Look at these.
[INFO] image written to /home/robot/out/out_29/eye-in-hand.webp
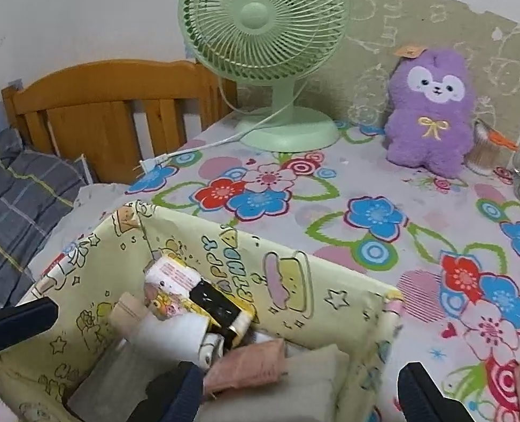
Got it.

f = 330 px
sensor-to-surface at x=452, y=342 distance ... 22.4 cm
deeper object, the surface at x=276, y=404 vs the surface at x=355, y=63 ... the surface at x=355, y=63
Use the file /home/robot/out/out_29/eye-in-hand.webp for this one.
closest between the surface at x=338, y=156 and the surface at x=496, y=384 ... the surface at x=496, y=384
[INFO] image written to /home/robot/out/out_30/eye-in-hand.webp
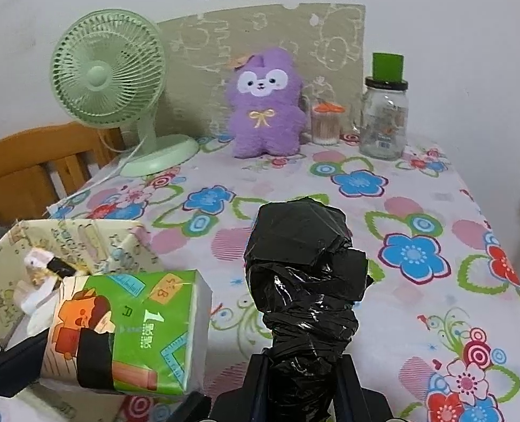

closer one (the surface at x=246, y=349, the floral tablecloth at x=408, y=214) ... the surface at x=246, y=349
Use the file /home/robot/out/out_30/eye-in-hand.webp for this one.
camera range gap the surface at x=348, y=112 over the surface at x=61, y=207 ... 10.1 cm
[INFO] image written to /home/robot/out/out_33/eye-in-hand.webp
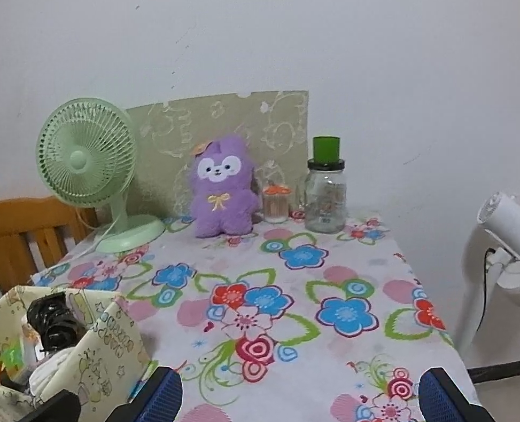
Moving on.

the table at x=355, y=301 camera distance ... 42.0 cm
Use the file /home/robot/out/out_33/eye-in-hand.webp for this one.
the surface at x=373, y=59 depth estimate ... 65.0 cm
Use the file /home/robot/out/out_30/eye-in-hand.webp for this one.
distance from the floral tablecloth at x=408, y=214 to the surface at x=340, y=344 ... 33.6 cm
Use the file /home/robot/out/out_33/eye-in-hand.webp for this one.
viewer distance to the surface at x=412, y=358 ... 30.7 cm
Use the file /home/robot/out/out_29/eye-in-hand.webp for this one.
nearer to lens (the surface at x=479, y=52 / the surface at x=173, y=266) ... the surface at x=173, y=266
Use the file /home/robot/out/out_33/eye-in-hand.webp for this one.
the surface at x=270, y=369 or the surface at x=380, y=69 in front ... the surface at x=270, y=369
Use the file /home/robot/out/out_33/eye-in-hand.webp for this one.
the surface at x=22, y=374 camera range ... 24.8 cm
